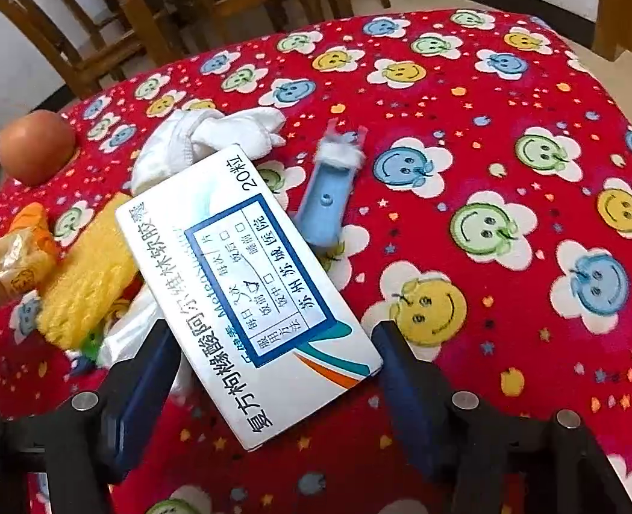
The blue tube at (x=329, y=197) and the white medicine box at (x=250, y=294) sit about 6.9 cm from each other.
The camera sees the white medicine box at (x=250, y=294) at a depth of 10.7 cm.
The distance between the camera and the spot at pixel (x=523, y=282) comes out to 12.5 cm.
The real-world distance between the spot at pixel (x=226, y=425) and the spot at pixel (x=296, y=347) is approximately 4.8 cm.
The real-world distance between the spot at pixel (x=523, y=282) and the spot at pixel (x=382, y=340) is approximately 6.2 cm.
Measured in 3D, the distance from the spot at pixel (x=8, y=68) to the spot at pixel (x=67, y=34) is 54.1 cm.
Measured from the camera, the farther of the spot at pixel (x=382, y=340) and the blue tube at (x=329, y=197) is the blue tube at (x=329, y=197).
